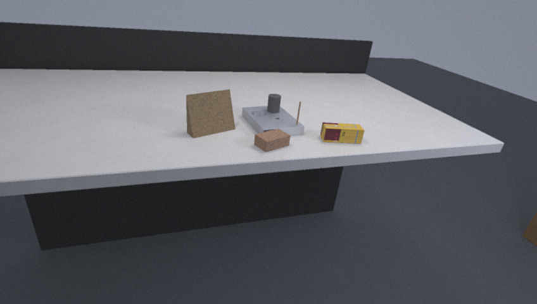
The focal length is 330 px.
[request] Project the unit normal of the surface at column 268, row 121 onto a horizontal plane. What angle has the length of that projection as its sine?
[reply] Approx. 0°
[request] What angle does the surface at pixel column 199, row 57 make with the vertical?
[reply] Approx. 0°
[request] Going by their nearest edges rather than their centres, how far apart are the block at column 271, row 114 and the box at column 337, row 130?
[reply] Approx. 4.2 centimeters
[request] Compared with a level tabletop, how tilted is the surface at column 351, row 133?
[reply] Approx. 90°
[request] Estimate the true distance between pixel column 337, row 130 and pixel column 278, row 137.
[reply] Approx. 14.6 centimeters
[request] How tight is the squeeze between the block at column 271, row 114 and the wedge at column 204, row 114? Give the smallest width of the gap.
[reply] Approx. 4.4 centimeters
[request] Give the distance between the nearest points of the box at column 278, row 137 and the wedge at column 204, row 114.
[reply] Approx. 8.6 centimeters
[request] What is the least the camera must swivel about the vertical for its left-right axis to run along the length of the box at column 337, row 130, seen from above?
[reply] Approx. 5°
